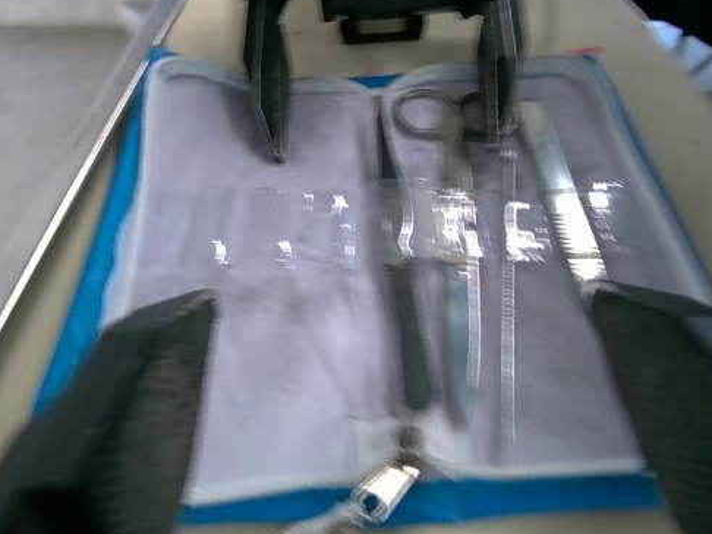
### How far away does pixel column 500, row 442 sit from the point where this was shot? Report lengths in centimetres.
Somewhere near 13.5 cm.

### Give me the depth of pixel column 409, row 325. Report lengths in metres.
I'd estimate 0.155 m.

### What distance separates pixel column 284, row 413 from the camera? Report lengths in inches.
The camera is 5.6 in from pixel column 284, row 413.

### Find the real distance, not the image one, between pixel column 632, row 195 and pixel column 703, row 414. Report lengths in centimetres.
12.3 cm or so.

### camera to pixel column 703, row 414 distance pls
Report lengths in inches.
The depth is 2.7 in.

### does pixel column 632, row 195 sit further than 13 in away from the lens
no

